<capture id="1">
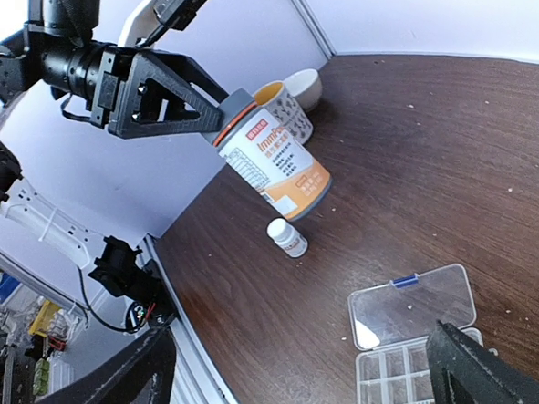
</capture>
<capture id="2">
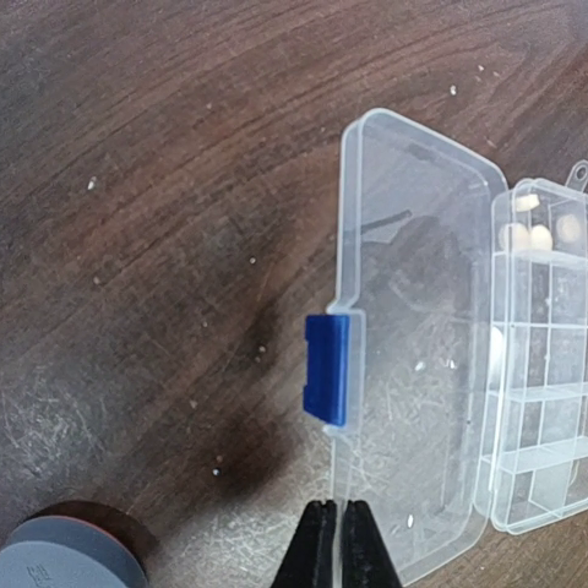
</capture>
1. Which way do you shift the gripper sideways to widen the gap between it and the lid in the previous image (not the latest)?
left
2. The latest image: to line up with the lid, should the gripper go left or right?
right
